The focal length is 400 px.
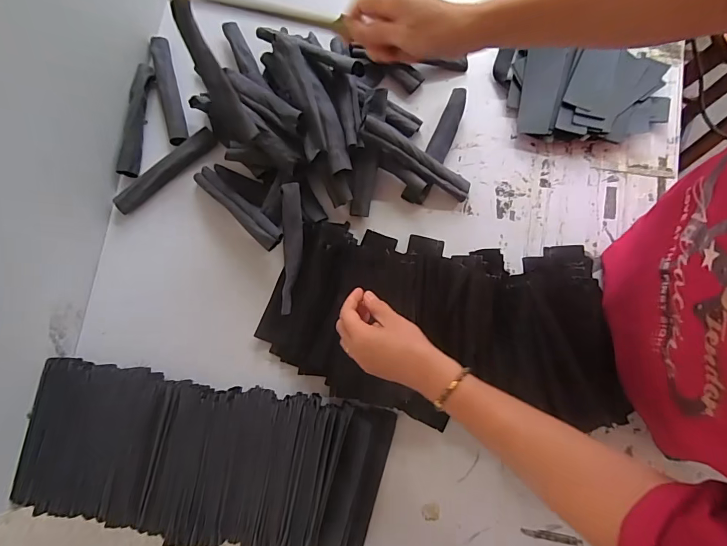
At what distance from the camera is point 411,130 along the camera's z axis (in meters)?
0.620

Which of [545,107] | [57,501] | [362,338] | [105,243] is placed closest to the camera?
[362,338]

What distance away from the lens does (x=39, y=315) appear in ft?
1.903

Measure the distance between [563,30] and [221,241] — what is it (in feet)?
1.737

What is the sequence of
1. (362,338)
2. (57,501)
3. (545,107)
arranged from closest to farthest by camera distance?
(362,338) → (57,501) → (545,107)

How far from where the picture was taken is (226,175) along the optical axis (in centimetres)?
63.0

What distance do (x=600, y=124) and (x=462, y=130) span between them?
0.668 ft

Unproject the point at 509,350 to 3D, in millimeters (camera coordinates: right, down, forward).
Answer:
(182, 96, 493)

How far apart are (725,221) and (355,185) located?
1.394 ft

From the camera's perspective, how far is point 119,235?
0.638 metres

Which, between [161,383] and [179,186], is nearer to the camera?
[161,383]

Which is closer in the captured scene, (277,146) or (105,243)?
(277,146)

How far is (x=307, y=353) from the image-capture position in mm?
577

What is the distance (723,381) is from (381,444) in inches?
16.10

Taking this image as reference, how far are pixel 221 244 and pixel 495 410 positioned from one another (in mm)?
479

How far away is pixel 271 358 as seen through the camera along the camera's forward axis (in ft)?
1.964

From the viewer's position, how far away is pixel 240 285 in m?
0.634

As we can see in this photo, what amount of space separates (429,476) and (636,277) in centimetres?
37.0

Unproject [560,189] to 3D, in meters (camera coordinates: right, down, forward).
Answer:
(0.303, -0.129, 0.609)

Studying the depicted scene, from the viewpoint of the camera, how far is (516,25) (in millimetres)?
383

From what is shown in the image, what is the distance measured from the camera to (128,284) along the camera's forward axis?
0.636 meters

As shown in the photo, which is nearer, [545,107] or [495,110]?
[495,110]

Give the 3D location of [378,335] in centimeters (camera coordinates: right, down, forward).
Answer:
(1.5, 6.6, 41.8)
